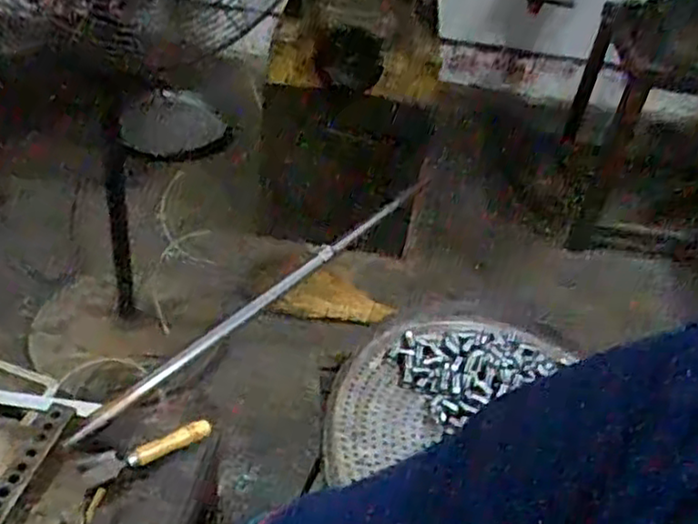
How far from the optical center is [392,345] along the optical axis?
92.3cm

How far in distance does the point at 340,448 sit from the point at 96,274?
45.49 inches

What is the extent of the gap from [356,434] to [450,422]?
0.12m

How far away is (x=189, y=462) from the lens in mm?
716

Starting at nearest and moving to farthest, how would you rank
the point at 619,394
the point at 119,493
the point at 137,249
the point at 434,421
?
1. the point at 619,394
2. the point at 119,493
3. the point at 434,421
4. the point at 137,249

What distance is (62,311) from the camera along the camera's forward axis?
6.047 ft

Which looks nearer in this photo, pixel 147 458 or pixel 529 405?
pixel 529 405

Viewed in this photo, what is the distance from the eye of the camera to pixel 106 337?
6.248ft

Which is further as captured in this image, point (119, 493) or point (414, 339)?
point (414, 339)

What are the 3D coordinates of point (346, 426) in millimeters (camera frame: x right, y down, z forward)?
(-3, 189, 835)

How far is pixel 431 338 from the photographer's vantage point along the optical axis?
3.079ft

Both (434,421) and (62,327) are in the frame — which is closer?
(434,421)

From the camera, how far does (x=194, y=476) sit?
2.343 ft

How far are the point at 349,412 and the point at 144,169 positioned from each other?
0.91 metres

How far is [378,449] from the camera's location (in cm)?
82.4

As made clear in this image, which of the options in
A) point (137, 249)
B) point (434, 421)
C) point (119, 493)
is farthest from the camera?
point (137, 249)

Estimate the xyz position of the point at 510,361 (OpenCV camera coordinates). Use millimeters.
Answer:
(205, 126, 919)

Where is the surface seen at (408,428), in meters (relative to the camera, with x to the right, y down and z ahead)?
(0.069, 0.196, 0.850)

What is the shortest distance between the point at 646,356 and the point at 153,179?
143.0 centimetres

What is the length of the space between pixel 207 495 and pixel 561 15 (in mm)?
536

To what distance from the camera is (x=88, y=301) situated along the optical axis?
1833 millimetres

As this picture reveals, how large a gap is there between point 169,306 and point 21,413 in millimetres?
1217

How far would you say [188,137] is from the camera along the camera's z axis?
1328mm
